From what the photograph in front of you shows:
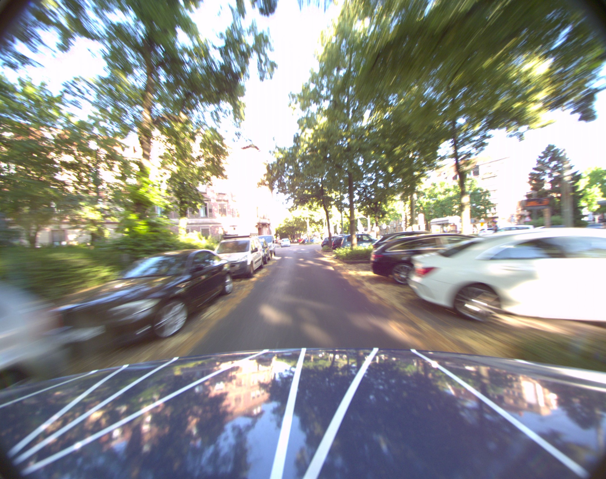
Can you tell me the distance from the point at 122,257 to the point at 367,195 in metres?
21.6

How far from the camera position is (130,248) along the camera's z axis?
308 inches

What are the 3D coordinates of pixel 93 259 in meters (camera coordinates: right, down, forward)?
(-6.06, 0.49, 6.13)

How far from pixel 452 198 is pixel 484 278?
58.0 meters

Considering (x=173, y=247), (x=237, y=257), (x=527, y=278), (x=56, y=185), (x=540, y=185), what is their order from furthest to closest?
1. (x=540, y=185)
2. (x=56, y=185)
3. (x=173, y=247)
4. (x=237, y=257)
5. (x=527, y=278)

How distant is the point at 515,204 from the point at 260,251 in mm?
72611

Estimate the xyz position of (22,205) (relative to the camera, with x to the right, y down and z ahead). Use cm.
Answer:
(-1669, -216, 1260)

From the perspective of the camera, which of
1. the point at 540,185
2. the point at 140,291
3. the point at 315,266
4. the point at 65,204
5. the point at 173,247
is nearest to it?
the point at 140,291

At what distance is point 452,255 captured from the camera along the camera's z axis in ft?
12.9

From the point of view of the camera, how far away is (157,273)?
4414mm

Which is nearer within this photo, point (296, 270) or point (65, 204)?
point (296, 270)

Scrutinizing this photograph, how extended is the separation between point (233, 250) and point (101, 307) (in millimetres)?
6049

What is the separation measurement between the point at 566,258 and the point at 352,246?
9.75 meters

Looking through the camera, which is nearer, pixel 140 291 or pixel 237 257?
pixel 140 291

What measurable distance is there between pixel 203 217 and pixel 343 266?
29.1 m

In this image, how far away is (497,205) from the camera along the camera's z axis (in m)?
56.4

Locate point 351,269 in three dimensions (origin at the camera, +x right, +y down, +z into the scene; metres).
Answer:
(2.24, 1.28, 10.03)

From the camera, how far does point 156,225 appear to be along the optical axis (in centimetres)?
847

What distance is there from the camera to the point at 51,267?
504 cm

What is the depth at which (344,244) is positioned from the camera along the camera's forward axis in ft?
50.8

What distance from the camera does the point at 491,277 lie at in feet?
10.7

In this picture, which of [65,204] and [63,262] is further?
[65,204]

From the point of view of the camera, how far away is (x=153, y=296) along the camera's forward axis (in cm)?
345
